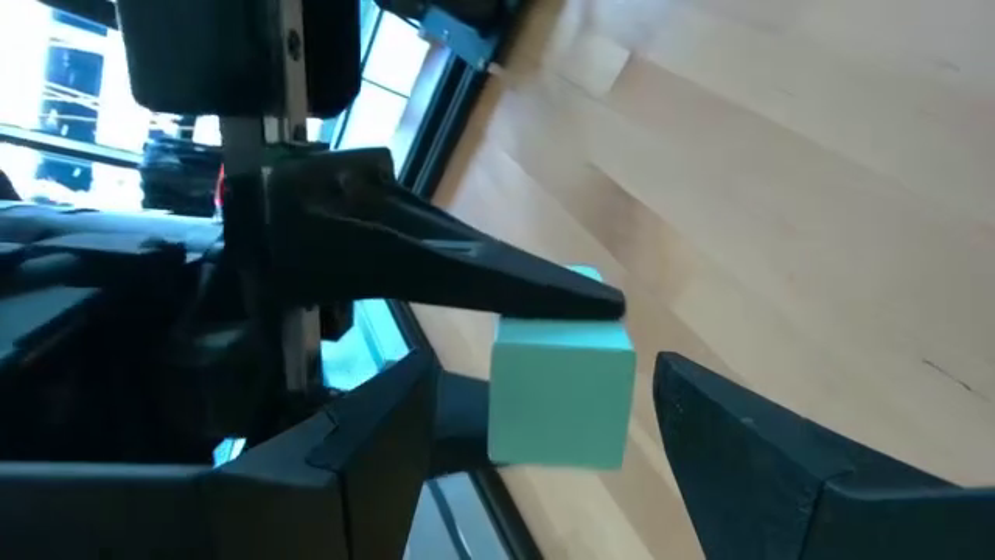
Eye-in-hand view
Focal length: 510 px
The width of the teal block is 2.9 cm.
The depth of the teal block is 10.4 cm.
